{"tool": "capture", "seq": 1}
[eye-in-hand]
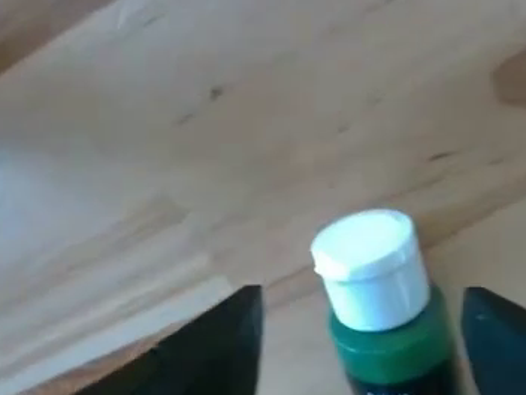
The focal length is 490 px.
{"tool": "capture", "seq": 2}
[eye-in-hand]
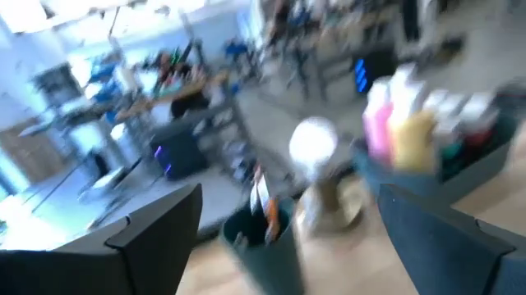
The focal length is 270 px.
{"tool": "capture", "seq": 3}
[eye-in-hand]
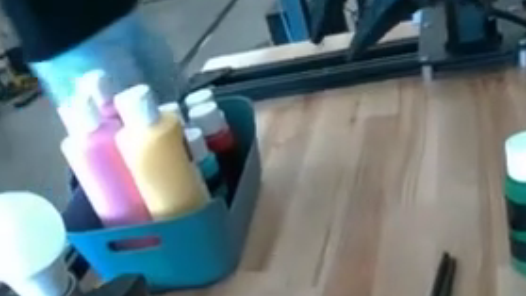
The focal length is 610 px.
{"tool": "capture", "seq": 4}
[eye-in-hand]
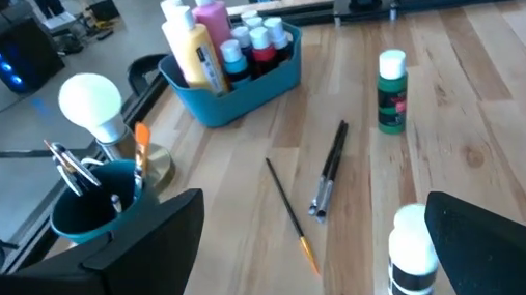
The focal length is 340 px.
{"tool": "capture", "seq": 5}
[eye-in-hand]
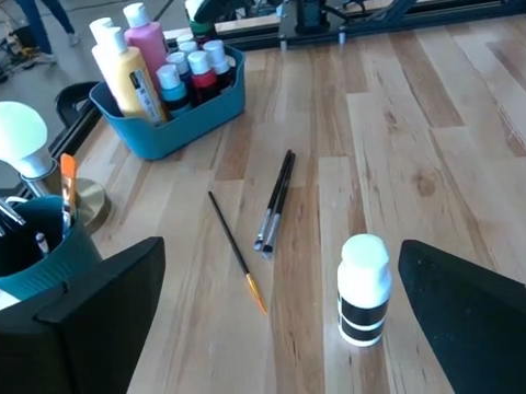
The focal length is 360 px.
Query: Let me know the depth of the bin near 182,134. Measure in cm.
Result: 47.8
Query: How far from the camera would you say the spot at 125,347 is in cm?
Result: 8.1
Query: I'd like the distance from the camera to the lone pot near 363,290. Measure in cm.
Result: 21.9
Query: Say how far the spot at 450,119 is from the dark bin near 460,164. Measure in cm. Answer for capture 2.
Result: 6.3
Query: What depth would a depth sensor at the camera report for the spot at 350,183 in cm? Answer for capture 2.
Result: 46.7
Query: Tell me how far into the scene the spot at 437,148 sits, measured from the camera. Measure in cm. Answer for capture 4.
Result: 37.1
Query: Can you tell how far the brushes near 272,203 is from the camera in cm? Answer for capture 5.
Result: 38.7
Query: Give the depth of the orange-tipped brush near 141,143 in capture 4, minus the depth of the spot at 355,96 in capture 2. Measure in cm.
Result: -323.2
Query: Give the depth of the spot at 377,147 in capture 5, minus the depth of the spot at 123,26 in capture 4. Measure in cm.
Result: -347.4
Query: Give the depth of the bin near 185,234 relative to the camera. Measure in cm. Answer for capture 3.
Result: 46.5
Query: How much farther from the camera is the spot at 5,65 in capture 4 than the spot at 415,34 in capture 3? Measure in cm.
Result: 212.7
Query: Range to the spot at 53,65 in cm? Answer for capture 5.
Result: 327.1
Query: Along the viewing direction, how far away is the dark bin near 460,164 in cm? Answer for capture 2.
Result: 35.4
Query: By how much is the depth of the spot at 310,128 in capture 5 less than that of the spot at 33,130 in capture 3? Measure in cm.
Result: 312.0
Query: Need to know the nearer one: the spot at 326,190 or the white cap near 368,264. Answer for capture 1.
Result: white cap near 368,264
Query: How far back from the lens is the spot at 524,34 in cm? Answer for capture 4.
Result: 49.7
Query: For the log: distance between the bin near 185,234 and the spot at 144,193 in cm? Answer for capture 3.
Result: 4.5
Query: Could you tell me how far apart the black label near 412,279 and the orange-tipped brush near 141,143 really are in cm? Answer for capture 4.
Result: 21.3
